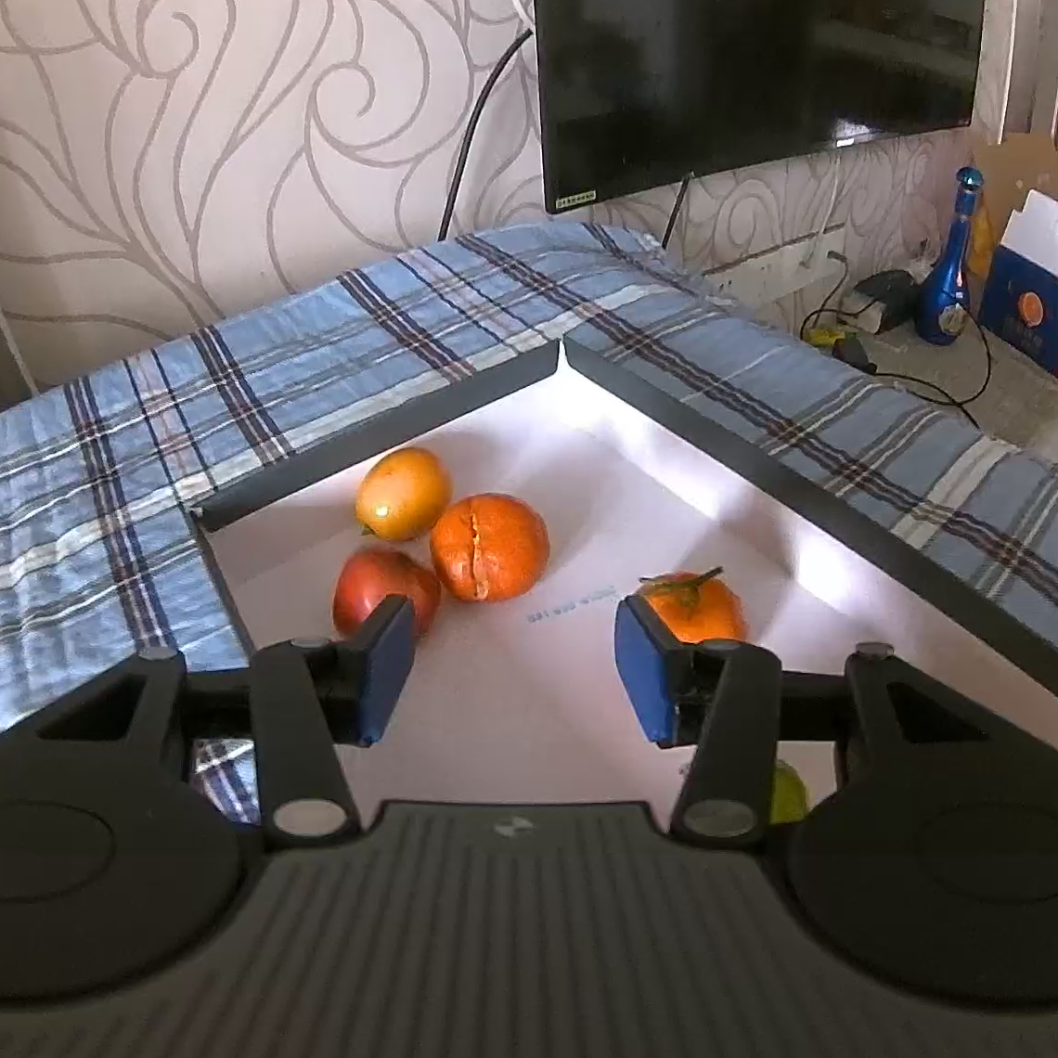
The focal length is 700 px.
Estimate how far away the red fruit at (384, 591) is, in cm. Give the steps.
Physical size ≈ 3.3 cm
Edges: (335, 589), (440, 595)
Size in the image = sqrt((440 - 335)^2 + (595 - 589)^2) = 105 px
Distance from the camera = focal length * physical size / size in the image = 700 * 3.3 / 105 = 22.0 cm
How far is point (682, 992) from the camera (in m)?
0.039
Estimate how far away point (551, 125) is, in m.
0.514
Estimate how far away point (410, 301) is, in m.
0.406
